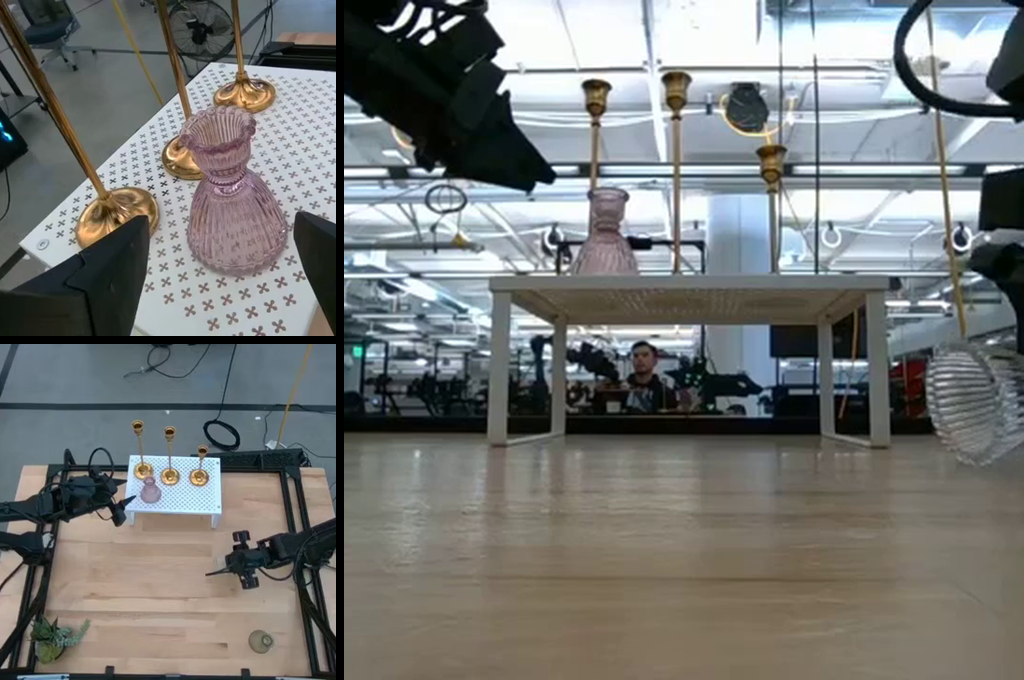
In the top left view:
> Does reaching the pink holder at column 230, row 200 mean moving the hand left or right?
right
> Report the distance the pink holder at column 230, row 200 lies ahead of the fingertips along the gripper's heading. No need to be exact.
6 cm
